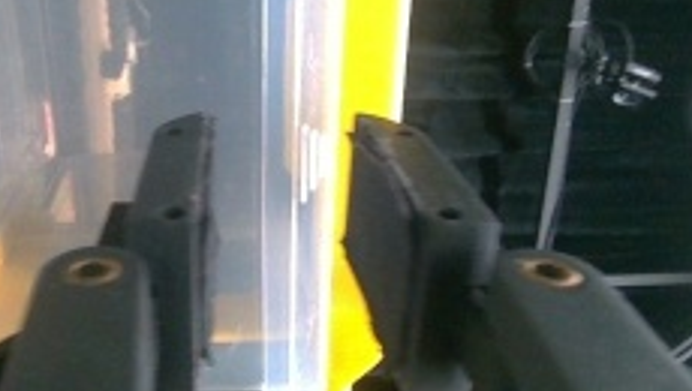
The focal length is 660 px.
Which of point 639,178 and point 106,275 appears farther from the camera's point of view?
point 639,178

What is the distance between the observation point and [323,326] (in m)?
0.14

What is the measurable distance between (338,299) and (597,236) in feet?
8.18

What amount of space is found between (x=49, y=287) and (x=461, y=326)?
0.05 meters

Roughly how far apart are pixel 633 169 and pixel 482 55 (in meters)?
0.69

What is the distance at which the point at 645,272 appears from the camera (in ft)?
8.41

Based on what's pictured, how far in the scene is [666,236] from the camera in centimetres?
253.1

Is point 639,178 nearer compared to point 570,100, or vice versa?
point 570,100

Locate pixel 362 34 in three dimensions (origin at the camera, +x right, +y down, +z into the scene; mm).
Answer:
(2, -26, 107)

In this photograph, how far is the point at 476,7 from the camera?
6.858 feet

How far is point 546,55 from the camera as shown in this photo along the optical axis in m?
2.17

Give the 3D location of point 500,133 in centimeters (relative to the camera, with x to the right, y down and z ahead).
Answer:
(49.3, -20.6, 225.2)

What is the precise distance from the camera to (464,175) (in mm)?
2294

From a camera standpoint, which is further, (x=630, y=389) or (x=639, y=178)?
(x=639, y=178)

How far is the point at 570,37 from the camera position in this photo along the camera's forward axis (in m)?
2.14

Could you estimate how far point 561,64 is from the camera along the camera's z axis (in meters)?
2.19

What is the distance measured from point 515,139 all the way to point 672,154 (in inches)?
21.71

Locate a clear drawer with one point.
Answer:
(49, 94)
